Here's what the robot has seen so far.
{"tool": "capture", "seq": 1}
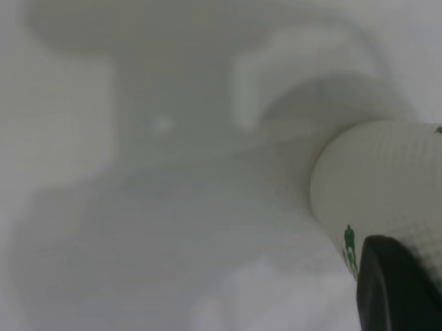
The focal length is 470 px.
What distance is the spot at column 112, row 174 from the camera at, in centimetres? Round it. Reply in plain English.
In camera coordinates, the spot at column 112, row 174 has a depth of 21 centimetres.
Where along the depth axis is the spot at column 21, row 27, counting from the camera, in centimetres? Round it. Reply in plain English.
The depth of the spot at column 21, row 27 is 19 centimetres.
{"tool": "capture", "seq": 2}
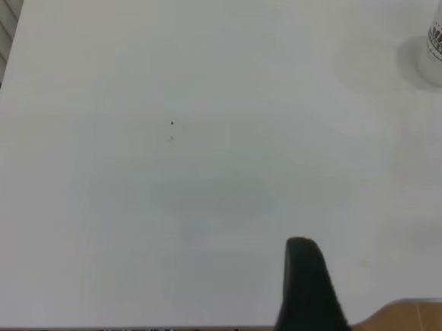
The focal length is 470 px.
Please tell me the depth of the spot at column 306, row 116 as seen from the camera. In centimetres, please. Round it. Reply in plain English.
The estimated depth of the spot at column 306, row 116 from the camera is 56 centimetres.
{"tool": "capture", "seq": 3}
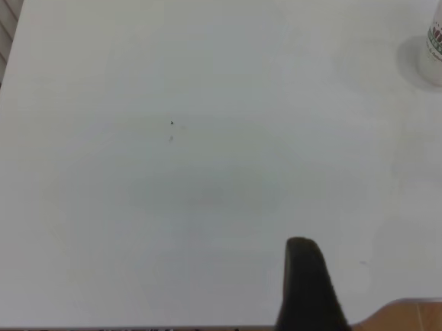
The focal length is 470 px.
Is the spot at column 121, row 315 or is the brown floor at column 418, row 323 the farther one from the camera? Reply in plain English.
Between the spot at column 121, row 315 and the brown floor at column 418, row 323, the more distant from the lens is the brown floor at column 418, row 323.
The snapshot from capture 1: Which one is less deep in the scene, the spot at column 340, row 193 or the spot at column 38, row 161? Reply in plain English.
Between the spot at column 340, row 193 and the spot at column 38, row 161, the lens is nearest to the spot at column 340, row 193.
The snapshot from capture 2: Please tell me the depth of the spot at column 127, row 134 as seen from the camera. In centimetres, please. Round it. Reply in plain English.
In camera coordinates, the spot at column 127, row 134 has a depth of 56 centimetres.
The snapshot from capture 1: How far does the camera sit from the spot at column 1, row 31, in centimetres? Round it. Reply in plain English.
The distance between the lens and the spot at column 1, row 31 is 19 centimetres.
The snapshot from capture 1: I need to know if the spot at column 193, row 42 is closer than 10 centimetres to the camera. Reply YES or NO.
NO
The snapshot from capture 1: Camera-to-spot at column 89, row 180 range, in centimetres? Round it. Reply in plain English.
From the lens, the spot at column 89, row 180 is about 21 centimetres away.
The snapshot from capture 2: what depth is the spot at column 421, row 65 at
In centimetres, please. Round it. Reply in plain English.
By my estimate, the spot at column 421, row 65 is 59 centimetres from the camera.
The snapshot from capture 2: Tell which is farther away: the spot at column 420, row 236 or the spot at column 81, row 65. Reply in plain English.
Out of the spot at column 420, row 236 and the spot at column 81, row 65, the one further from the camera is the spot at column 81, row 65.
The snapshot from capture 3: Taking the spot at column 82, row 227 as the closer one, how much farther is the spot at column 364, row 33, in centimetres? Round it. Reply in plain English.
The depth gap between the spot at column 82, row 227 and the farther spot at column 364, row 33 is 12 centimetres.
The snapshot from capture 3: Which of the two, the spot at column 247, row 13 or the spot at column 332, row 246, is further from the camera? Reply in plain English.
Of the spot at column 247, row 13 and the spot at column 332, row 246, the camera is farther from the spot at column 247, row 13.
